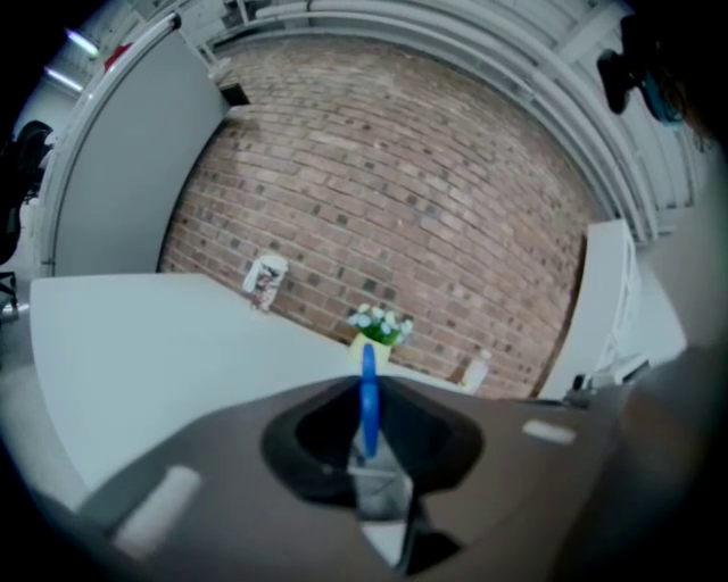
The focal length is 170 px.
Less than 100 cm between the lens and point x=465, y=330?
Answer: Yep.
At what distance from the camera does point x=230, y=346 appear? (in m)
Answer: Around 0.299 m.
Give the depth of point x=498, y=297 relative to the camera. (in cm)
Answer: Around 61.4 cm.
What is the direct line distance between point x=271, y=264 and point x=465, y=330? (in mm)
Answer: Around 741 mm.
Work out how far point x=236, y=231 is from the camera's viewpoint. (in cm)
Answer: Around 55.0 cm.
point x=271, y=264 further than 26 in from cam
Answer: Nope.
